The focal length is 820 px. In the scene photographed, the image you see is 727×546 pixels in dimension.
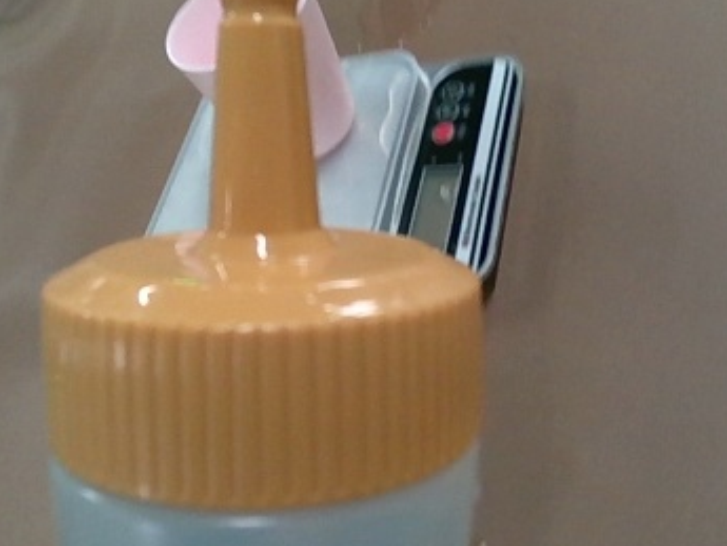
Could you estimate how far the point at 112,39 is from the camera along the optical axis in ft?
2.167

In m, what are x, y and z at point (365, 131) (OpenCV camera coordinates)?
(0.001, -0.074, 0.425)

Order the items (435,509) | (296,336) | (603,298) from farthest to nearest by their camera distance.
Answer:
(603,298) > (435,509) > (296,336)

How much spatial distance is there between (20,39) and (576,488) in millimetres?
638

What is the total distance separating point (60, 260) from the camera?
535 mm

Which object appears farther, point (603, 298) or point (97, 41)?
point (97, 41)

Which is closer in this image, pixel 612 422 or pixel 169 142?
pixel 612 422

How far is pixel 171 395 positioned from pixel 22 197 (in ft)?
1.841

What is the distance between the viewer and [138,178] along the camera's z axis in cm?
54.8

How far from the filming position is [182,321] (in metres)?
0.085

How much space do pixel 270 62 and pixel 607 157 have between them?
0.331 metres

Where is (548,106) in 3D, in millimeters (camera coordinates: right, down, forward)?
(99, -90, 434)

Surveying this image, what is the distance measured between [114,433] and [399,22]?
18.58 inches

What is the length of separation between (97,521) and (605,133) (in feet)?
1.202

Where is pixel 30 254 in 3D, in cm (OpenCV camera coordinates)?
(-22.7, -1.3, 55.2)

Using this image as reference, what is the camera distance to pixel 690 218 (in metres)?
0.366

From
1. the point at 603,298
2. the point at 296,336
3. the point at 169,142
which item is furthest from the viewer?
the point at 169,142

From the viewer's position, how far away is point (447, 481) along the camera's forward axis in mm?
108

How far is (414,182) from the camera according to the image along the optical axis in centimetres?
41.6

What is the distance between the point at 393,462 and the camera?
0.093 metres

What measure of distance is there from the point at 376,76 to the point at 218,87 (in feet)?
1.165

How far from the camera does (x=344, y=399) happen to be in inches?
3.42

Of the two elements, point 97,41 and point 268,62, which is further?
point 97,41
